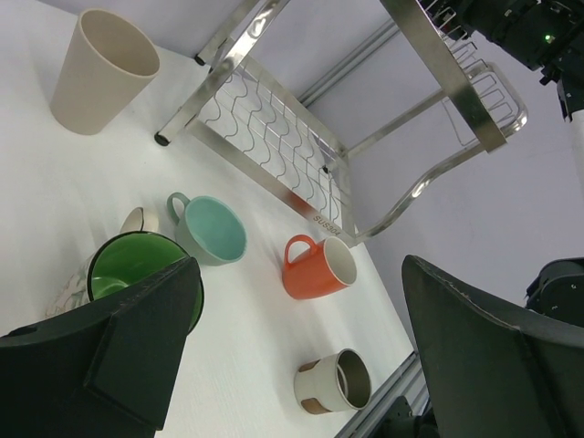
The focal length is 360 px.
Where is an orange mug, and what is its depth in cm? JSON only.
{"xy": [318, 266], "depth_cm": 52.8}
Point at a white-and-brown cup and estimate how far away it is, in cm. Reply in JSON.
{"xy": [330, 381], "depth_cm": 45.7}
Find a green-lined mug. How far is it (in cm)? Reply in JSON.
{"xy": [137, 260], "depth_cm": 34.5}
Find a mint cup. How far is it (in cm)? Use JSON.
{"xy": [212, 228], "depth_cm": 49.1}
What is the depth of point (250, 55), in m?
0.765
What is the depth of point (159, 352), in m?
0.110
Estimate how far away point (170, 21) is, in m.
0.603
